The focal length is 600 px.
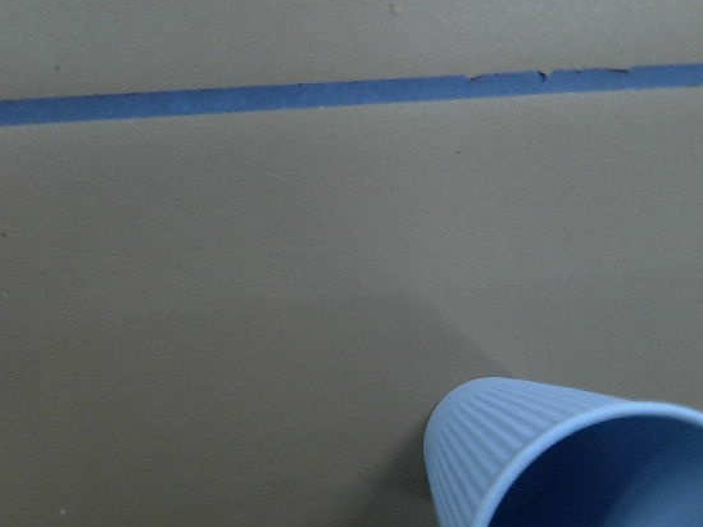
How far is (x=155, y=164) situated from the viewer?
0.775 ft

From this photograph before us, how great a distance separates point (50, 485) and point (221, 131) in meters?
0.15

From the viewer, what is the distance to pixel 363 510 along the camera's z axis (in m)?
0.24

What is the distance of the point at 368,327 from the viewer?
24.2 cm

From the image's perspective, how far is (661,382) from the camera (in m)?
0.25

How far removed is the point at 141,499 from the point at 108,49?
17.8 centimetres

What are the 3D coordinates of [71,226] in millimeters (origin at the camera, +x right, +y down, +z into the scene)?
(-110, -15, 233)

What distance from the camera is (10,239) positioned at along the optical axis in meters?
0.23

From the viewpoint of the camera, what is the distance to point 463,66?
247 mm

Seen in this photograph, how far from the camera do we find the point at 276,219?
240 millimetres

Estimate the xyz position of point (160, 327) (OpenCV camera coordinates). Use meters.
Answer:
(-0.075, 0.025, 0.235)

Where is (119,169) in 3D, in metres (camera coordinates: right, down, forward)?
(-0.091, -0.037, 0.235)

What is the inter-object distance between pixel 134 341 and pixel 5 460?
67 millimetres

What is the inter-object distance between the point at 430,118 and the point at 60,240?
0.15 meters

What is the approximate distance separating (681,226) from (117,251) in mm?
232

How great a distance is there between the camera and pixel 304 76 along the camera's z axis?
0.24 meters

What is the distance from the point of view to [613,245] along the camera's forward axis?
250mm

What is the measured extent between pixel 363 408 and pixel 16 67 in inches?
7.56
